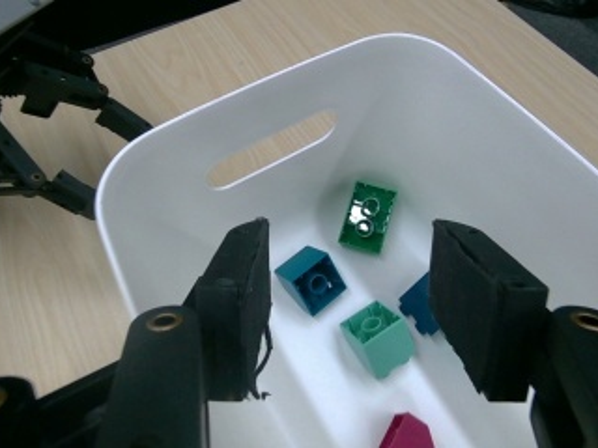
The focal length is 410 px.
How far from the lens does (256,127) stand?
207 millimetres

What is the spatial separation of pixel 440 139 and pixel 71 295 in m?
0.273

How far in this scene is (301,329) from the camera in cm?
27.8

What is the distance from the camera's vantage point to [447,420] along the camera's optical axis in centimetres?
24.9

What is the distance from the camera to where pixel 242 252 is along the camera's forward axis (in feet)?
0.274

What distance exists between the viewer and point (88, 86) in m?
0.277

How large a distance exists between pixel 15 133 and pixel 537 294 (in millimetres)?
430

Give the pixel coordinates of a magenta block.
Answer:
(406, 435)

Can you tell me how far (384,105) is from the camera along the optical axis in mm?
240

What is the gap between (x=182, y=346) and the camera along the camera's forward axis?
2.44 inches

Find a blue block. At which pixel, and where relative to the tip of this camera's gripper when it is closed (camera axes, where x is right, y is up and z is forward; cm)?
(313, 280), offset (-0.4, -3.2, 16.3)

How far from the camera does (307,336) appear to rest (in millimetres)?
276

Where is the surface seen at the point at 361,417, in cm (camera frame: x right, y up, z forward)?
(3.9, -12.1, 25.2)

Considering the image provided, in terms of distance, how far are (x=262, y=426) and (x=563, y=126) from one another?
0.364 meters

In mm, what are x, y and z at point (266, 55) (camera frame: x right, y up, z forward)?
(-33, 172, 413)

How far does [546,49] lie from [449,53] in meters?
0.305

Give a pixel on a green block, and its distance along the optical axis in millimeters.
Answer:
(369,219), 293 millimeters

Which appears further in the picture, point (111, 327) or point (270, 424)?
point (111, 327)

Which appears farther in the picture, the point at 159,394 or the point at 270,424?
the point at 270,424

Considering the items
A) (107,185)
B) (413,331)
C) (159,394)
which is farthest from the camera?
(413,331)
